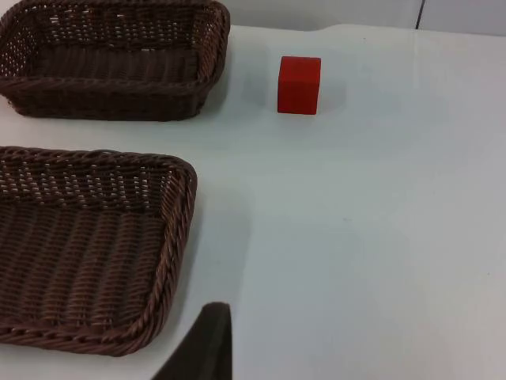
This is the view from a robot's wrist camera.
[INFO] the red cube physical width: 48 mm
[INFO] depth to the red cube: 563 mm
